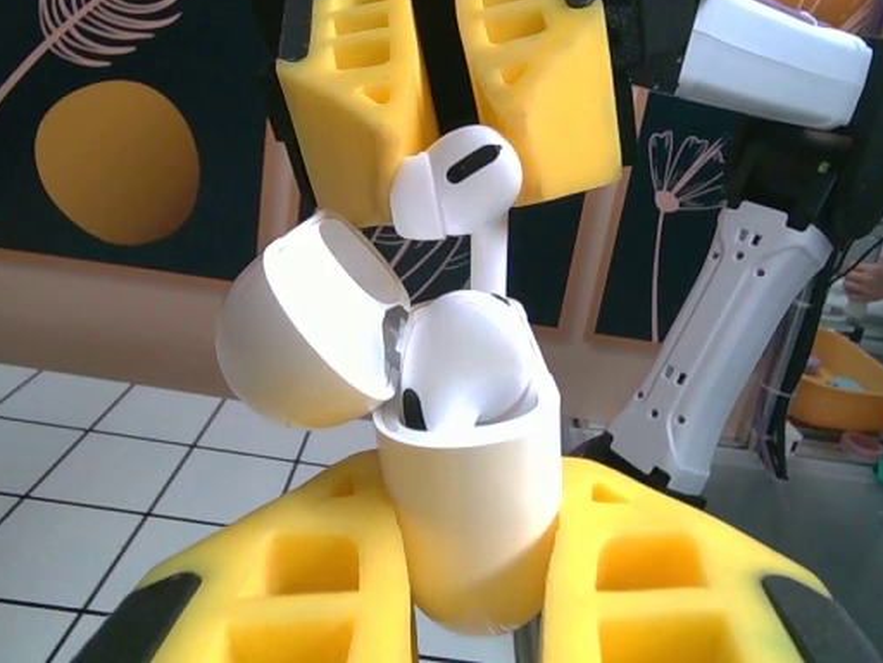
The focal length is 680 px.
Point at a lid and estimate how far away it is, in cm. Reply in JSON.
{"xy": [311, 318], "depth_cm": 7.1}
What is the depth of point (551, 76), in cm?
11.0
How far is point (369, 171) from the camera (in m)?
0.114
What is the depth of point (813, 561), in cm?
63.0
